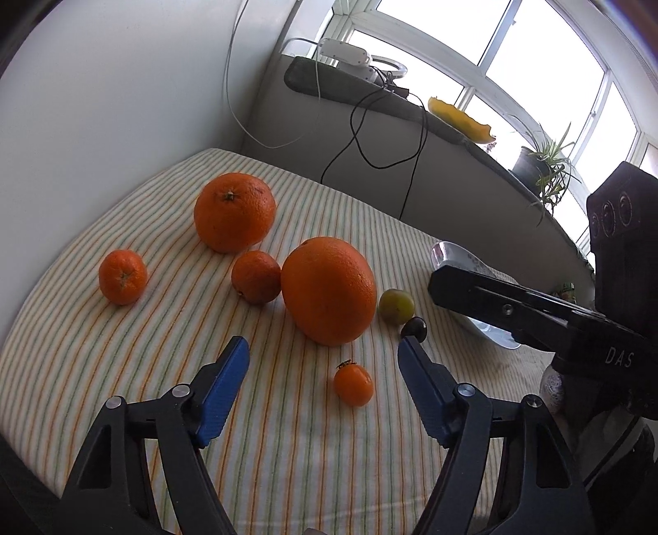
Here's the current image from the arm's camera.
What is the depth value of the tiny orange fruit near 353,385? 14.4 cm.
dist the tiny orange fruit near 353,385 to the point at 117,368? 14.5 cm.
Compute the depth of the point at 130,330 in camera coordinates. 12.3 cm.
